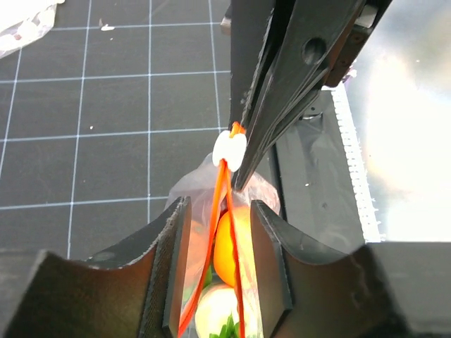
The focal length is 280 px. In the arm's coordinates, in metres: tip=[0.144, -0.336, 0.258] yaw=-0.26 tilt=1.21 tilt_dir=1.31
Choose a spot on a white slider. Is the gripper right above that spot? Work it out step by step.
White slider: pixel (229, 148)
Spot straight below the gripper: (221, 229)
Error right in the picture ≈ 0.005 m
Error up in the picture ≈ 0.020 m
Picture right, in the arm's axes = (cos(yaw), sin(yaw)) = (cos(-0.26), sin(-0.26)) = (0.966, -0.257)
Picture up, in the arm's axes = (-sin(yaw), cos(yaw)) = (0.257, 0.966)
Move = error right × picture right + error up × picture up = 0.005 × (0.966, -0.257) + 0.020 × (0.257, 0.966) = (0.010, 0.018) m
New position = tip + move = (0.144, -0.336) + (0.010, 0.018) = (0.154, -0.318) m
Length of the move = √(0.010² + 0.018²) = 0.021 m
Lined up (within 0.02 m)? 0.021 ≥ 0.02, so no
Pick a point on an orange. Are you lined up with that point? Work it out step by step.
Orange: pixel (223, 255)
Spot straight below the gripper: (221, 229)
Error right in the picture ≈ 0.001 m
Error up in the picture ≈ -0.022 m
Picture right, in the arm's axes = (cos(yaw), sin(yaw)) = (cos(-0.26), sin(-0.26)) = (0.966, -0.257)
Picture up, in the arm's axes = (-sin(yaw), cos(yaw)) = (0.257, 0.966)
Move = error right × picture right + error up × picture up = 0.001 × (0.966, -0.257) + (-0.022) × (0.257, 0.966) = (-0.005, -0.022) m
New position = tip + move = (0.144, -0.336) + (-0.005, -0.022) = (0.139, -0.358) m
Length of the move = √((-0.005)² + (-0.022)²) = 0.023 m
Lined up (within 0.02 m)? 0.023 ≥ 0.02, so no
